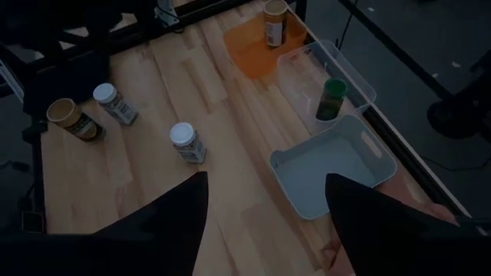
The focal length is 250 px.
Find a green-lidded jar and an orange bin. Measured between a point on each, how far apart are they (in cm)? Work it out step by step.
Green-lidded jar: pixel (334, 91), depth ≈ 47.2 cm
Orange bin: pixel (255, 57), depth ≈ 67.1 cm
Offset across the image ≈ 19.4 cm
Depth offset = 67.1 - 47.2 = 19.9 cm
Total distance = √(offset across the image² + depth offset²) = √(19.4² + 19.9²) = 27.8 cm
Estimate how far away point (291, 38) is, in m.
0.674
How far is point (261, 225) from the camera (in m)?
0.482
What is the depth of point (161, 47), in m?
0.726
